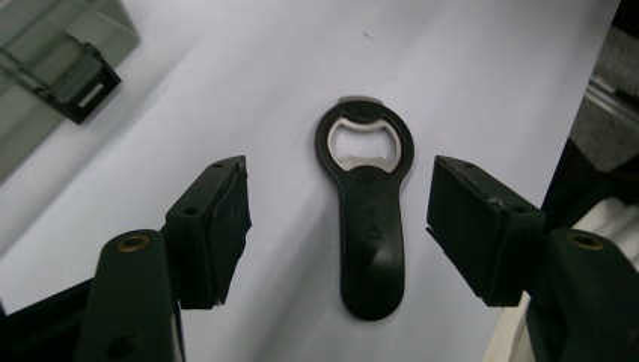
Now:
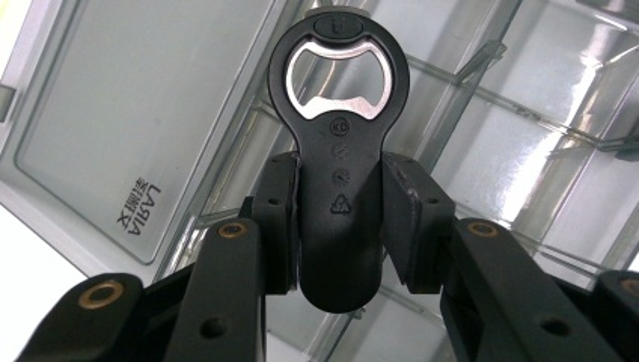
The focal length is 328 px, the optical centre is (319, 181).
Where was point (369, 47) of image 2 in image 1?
moved
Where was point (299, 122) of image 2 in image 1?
moved
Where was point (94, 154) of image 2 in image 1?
out of view
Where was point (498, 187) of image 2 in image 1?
out of view
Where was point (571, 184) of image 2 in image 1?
[37, 146]
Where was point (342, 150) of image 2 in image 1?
moved
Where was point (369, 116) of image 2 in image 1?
moved
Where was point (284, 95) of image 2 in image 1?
moved
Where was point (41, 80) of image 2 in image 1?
out of view
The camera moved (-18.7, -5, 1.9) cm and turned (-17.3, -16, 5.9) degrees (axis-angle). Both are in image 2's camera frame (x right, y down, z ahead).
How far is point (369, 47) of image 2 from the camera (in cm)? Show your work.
Match in image 1: it moved, so can't triangulate
Depth: about 9.7 cm
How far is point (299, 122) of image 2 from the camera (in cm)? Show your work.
Match in image 1: it moved, so can't triangulate
Depth: about 9.2 cm
